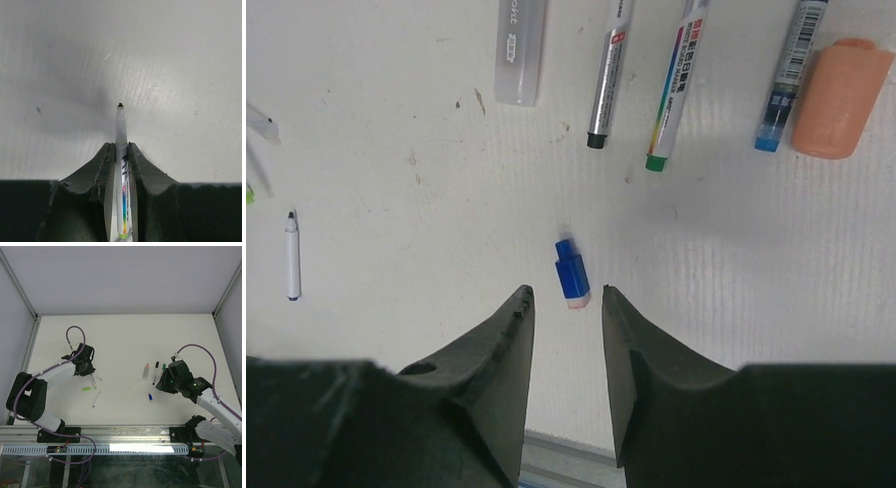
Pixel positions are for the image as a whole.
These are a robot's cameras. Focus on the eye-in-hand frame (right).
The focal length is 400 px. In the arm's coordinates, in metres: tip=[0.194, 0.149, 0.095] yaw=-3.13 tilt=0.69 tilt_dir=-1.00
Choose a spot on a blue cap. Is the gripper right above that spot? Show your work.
Blue cap: at (571, 270)
Where the gripper would land: (627, 238)
Offset right in the picture ≈ -0.029 m
Offset up in the picture ≈ -0.020 m
Picture right, in the arm's axes = (cos(yaw), sin(yaw)) = (cos(-3.13), sin(-3.13)) = (-1.000, -0.012)
Picture up, in the arm's axes = (-sin(yaw), cos(yaw)) = (0.012, -1.000)
Move = offset right × picture right + offset up × picture up = -0.029 × (-1.000, -0.012) + (-0.020) × (0.012, -1.000) = (0.029, 0.020) m
Goal = tip + move = (0.194, 0.149) + (0.029, 0.020) = (0.223, 0.169) m
Distance to move = √(0.029² + 0.020²) = 0.035 m
Lined up (within 0.02 m)? 0.035 ≥ 0.02, so no
